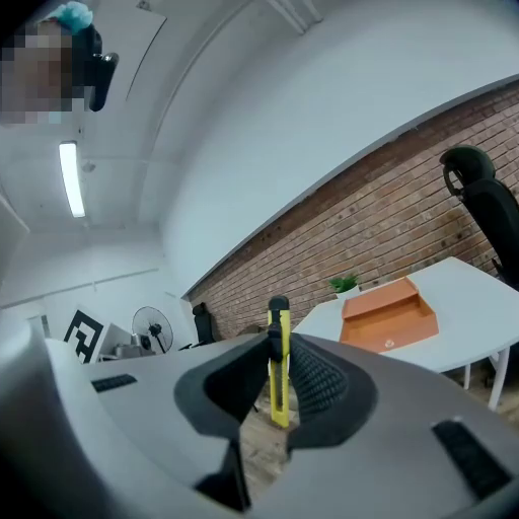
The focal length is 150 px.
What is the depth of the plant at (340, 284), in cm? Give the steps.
True span ≈ 11.2 cm
Edge pixels: (331, 286), (356, 281)
Span in the image = √((356 - 331)² + (286 - 281)²) = 25 px
Depth = focal length × true span / span in the image = 150 × 11.2 / 25 = 67.2 cm
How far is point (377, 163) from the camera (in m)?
0.73
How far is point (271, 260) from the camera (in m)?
1.31
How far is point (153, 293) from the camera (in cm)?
234.1
